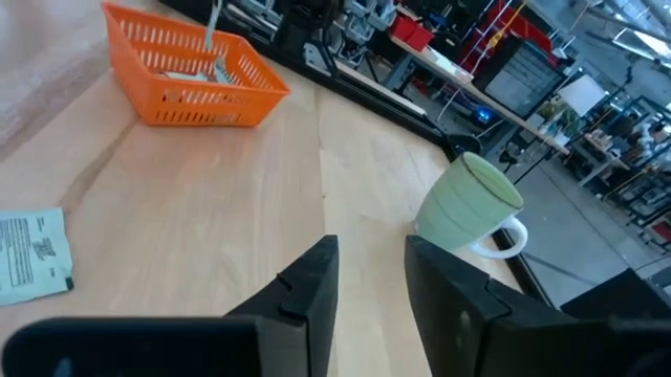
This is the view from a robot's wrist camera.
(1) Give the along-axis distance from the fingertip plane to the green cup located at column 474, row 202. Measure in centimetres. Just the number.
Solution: 22.5
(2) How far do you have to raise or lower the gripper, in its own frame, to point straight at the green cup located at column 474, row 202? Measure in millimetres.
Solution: down: 78
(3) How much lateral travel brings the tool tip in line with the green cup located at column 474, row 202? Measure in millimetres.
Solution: right: 129
